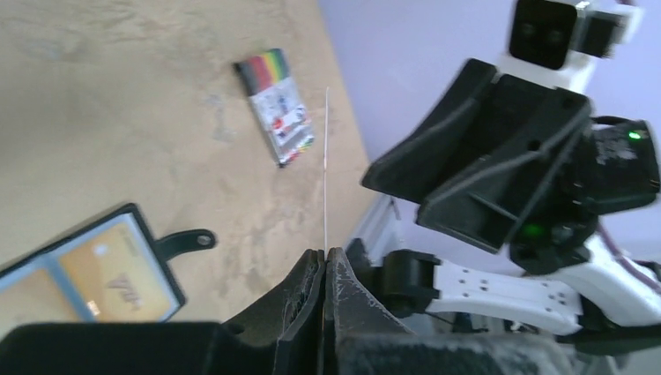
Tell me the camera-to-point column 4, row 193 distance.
Point column 4, row 193 lies at roughly 9.9 inches from the camera.
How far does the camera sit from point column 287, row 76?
Along the camera's viewing axis, point column 287, row 76 is 20.9 inches out.
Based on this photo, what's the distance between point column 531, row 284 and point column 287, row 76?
The segment joining point column 531, row 284 and point column 287, row 76 has a length of 17.1 inches.
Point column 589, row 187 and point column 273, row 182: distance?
The actual distance between point column 589, row 187 and point column 273, row 182 is close to 13.7 inches.
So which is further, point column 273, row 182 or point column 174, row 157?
Between point column 273, row 182 and point column 174, row 157, the object deeper in the scene is point column 273, row 182.
